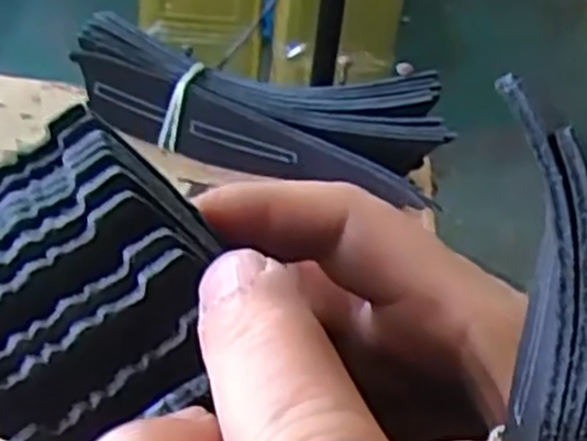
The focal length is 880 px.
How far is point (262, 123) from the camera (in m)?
0.41
